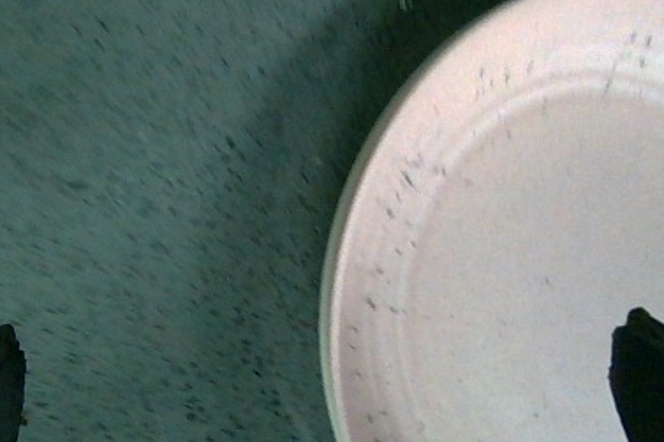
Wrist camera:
Suppose you drive the end effector forward by 20 cm. Would you still come up short of the cream plate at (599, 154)?

No

How far left/right must the TCP travel to sit in line with the cream plate? Give it in cm.

Right by 12.3 cm

